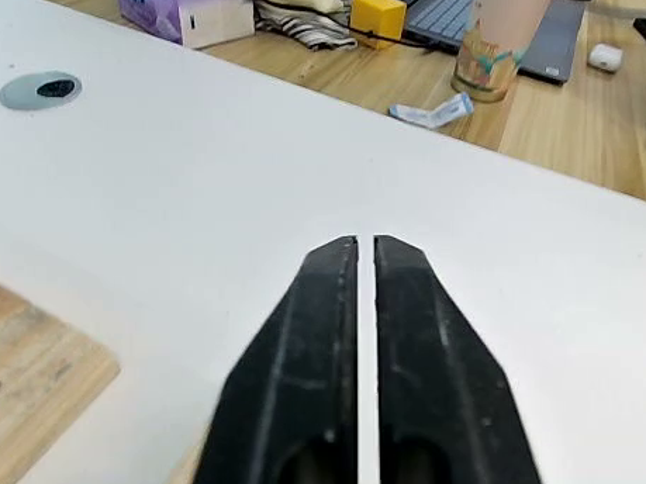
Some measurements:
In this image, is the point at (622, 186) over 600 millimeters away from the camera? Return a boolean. false
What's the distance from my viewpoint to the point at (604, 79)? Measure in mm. about 523 millimeters
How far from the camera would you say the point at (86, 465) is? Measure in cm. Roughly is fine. about 19 centimeters
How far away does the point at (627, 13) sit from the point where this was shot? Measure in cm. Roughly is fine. about 73 centimeters
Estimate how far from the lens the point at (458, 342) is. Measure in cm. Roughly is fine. about 6 centimeters
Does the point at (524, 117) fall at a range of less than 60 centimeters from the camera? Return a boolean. true
